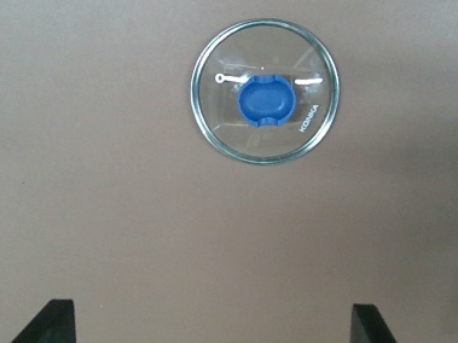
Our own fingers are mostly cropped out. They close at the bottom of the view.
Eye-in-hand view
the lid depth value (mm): 495
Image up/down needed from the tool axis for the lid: up
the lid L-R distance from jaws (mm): 33 right
